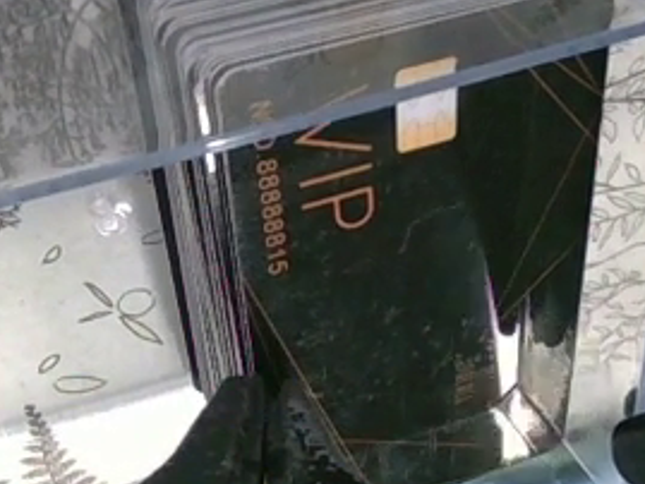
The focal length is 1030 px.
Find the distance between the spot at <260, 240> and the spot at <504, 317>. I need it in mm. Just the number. 43
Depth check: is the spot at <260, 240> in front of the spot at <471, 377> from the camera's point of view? Yes.
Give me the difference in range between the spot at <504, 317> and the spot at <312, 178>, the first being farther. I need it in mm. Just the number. 25
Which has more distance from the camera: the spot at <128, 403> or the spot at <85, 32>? spot at <128, 403>
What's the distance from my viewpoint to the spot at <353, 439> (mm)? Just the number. 160
